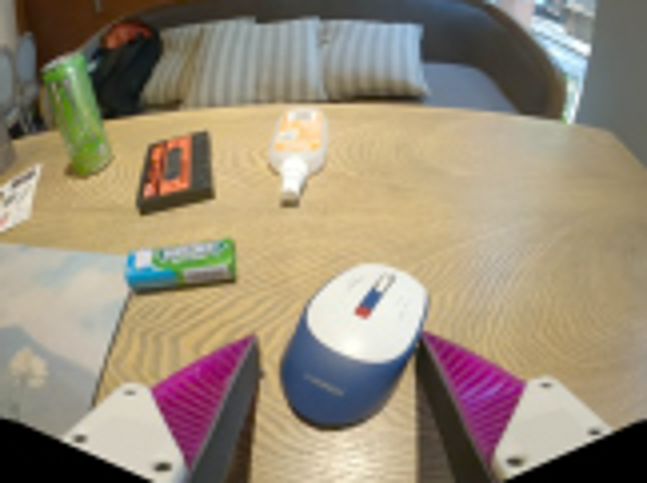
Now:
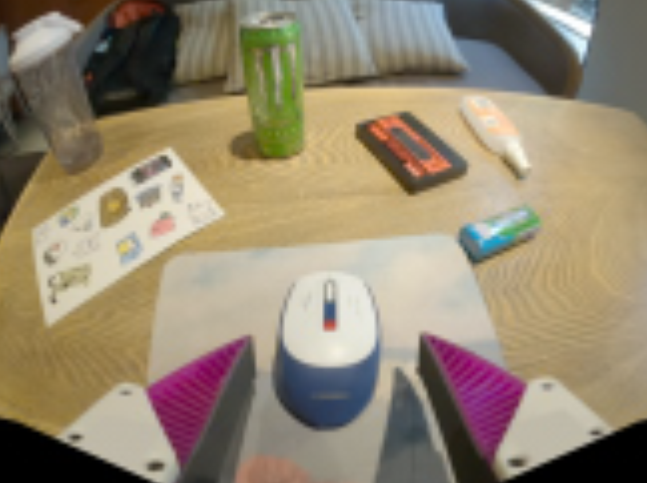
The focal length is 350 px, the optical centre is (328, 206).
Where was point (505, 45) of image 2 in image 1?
[488, 69]
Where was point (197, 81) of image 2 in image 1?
[162, 104]
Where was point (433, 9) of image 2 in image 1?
[405, 32]
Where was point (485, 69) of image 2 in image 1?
[451, 93]
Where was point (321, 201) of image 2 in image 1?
[78, 215]
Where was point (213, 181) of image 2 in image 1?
[41, 192]
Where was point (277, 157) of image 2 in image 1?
[82, 175]
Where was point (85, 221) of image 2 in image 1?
out of view
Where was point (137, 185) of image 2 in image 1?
[11, 190]
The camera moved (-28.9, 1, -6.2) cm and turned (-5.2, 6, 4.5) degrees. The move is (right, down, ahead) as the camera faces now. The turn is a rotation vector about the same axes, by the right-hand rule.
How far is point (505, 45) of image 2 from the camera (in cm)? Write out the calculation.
In image 1: (488, 69)
Lens distortion: too large to triangulate
Estimated depth: about 115.1 cm
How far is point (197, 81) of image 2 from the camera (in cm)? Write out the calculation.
In image 1: (162, 104)
Lens distortion: too large to triangulate
Estimated depth: about 107.0 cm
